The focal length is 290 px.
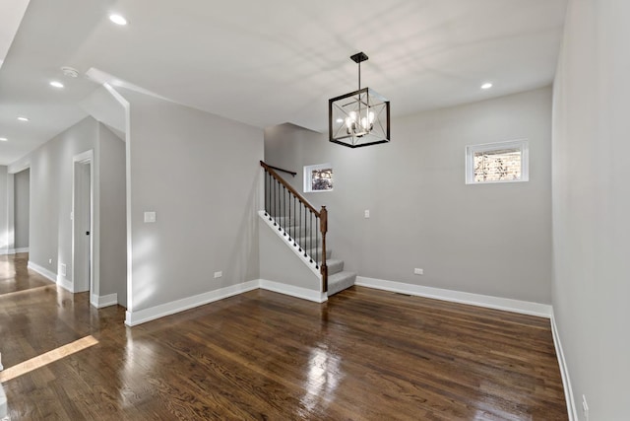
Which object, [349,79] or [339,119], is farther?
[339,119]

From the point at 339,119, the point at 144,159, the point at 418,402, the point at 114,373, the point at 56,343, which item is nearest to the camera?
the point at 418,402

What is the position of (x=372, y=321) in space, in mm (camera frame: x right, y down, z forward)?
(693, 1338, 3490)

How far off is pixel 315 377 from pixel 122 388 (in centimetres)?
148

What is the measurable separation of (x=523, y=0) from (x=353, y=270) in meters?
4.11

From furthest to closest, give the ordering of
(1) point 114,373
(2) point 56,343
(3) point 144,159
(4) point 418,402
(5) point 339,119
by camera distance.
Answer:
(5) point 339,119 > (3) point 144,159 > (2) point 56,343 > (1) point 114,373 > (4) point 418,402

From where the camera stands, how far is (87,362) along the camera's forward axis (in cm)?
260

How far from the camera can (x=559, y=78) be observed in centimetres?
273

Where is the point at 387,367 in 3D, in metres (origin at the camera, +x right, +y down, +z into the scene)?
(0.62, 1.34, 2.49)

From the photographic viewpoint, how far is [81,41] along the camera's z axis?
2551 mm

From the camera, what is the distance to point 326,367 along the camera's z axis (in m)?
2.49

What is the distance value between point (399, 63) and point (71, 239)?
5.55 meters

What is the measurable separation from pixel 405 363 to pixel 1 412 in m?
2.58

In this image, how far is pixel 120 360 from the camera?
2.63 m

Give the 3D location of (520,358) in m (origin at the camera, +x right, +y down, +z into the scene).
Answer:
(1.85, 1.33, 2.61)

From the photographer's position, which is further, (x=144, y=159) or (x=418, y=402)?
(x=144, y=159)

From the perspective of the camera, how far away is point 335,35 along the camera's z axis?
8.14 feet

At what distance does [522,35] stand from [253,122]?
3.73m

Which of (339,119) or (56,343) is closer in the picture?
(56,343)

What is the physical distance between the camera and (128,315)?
3486 millimetres

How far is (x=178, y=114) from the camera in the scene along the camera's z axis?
157 inches

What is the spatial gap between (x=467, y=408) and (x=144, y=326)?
11.0ft

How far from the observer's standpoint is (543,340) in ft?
9.66
